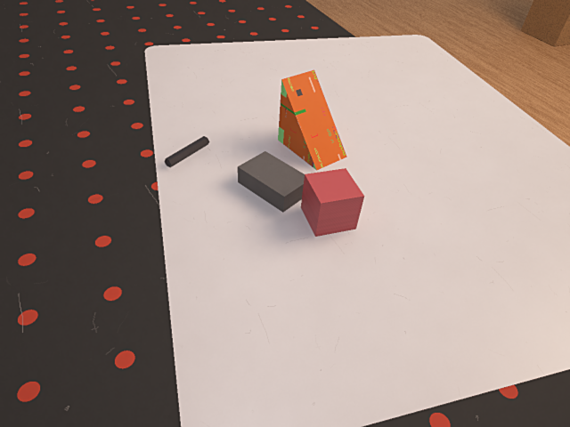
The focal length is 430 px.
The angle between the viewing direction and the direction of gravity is 47°.
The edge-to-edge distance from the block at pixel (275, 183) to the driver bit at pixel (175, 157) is 59 mm.
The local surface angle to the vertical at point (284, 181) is 90°.
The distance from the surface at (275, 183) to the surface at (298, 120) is 78 mm.
